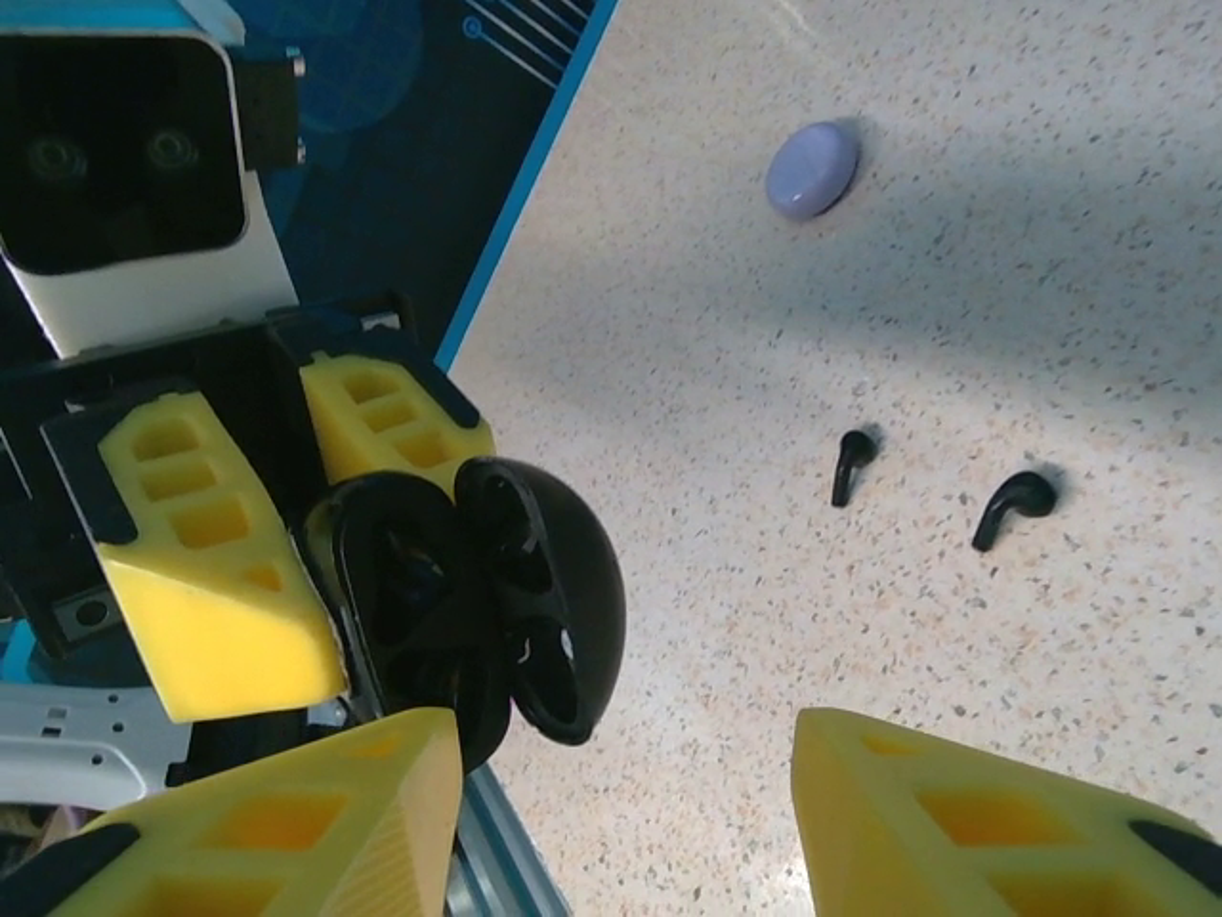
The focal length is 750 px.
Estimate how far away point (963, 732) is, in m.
0.245
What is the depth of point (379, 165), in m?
0.693
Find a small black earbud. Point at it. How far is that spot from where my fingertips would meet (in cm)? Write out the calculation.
Where the fingertips would meet: at (624, 744), depth ≈ 9.3 cm
Small black earbud: at (1028, 495), depth ≈ 24.4 cm
Forward = object depth - fingertip depth = 24.4 - 9.3 = 15.1 cm
Right of the fingertips ≈ 13.5 cm
Down from the fingertips ≈ -2.5 cm
Straight-line distance = √(forward² + right² + down²) = √(15.1² + 13.5² + (-2.5)²) = 20.4 cm
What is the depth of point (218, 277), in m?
0.162
